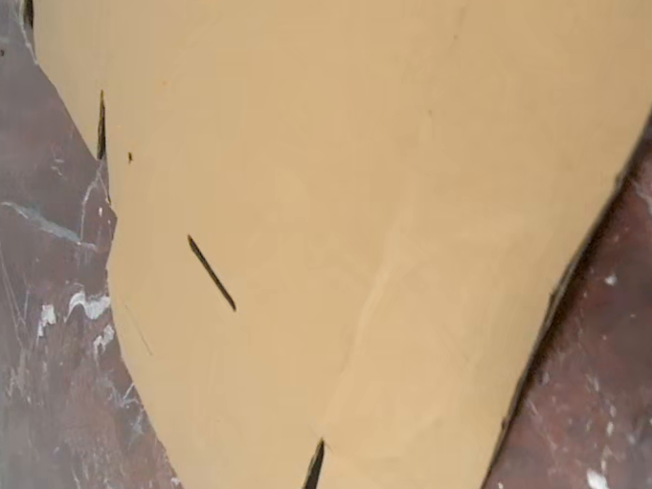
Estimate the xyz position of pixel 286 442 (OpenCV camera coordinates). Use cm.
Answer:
(-1.0, 6.1, 22.4)

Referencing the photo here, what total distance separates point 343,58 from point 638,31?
0.308ft

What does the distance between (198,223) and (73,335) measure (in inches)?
7.54

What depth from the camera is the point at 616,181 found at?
4.47 inches

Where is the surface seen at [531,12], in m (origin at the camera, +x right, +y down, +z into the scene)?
(0.042, -0.045, 0.130)

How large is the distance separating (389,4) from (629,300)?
9.6cm

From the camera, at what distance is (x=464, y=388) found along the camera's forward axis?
0.152 metres

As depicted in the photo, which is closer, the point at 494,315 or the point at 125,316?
the point at 494,315

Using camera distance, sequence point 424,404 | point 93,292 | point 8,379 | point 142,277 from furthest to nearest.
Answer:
point 8,379, point 93,292, point 142,277, point 424,404

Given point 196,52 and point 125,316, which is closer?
point 196,52

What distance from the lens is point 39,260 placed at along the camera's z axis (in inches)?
19.08

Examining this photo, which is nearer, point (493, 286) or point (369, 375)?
point (493, 286)

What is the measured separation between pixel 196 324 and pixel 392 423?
0.406 ft

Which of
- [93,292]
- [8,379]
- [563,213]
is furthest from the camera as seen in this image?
[8,379]

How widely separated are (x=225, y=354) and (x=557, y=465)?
6.06 inches

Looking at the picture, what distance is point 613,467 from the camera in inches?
4.59

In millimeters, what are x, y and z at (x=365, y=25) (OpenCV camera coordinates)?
(12, -54, 178)

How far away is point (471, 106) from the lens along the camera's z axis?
0.146 m

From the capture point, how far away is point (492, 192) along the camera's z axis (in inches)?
5.58

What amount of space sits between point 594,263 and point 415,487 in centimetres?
8.0

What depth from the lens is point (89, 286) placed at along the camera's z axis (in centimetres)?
40.0

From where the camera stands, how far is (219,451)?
0.884 feet

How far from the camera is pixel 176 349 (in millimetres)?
299
